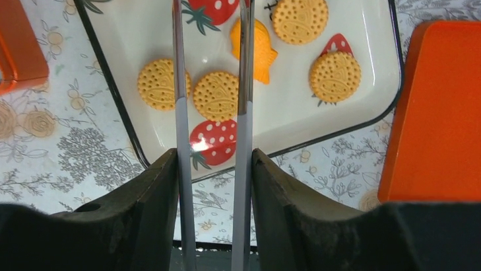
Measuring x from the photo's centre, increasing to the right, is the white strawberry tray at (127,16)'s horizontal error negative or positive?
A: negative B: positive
A
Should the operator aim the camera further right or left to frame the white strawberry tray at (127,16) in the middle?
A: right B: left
B
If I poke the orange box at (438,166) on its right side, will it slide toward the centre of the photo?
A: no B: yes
B
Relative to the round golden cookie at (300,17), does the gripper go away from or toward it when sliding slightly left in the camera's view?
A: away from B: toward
A
